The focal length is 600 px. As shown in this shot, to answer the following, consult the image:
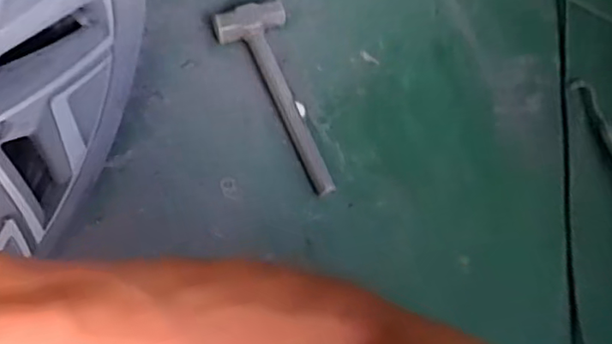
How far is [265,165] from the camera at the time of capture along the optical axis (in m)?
0.911

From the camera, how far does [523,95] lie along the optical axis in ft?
3.268

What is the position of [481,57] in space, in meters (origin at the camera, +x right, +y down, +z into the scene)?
(0.283, -0.184, 1.013)

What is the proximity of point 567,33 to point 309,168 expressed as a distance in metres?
0.496

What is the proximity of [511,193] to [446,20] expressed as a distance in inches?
12.23

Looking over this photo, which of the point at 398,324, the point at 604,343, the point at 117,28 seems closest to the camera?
the point at 398,324

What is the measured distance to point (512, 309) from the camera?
89.4 cm

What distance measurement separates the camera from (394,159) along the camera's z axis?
940mm

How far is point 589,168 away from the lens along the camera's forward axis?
937mm

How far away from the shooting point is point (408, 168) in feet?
3.093

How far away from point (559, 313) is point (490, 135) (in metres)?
0.289

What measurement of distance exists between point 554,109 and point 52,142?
2.460 ft

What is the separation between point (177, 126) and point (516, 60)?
55.9cm

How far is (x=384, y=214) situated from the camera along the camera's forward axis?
907 millimetres

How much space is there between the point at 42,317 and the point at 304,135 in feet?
2.196

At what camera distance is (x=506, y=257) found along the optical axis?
0.892m

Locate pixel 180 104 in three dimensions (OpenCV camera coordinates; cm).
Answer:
(-19.5, -10.4, 92.0)

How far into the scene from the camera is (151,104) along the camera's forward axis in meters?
0.908

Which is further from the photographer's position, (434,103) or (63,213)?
(434,103)

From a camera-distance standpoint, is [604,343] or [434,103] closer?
[604,343]

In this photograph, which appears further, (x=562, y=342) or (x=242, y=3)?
(x=242, y=3)

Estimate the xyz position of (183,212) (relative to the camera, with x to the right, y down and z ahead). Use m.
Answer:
(-0.184, 0.060, 0.879)

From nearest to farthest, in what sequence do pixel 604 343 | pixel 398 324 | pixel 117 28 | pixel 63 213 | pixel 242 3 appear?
pixel 398 324
pixel 117 28
pixel 63 213
pixel 604 343
pixel 242 3
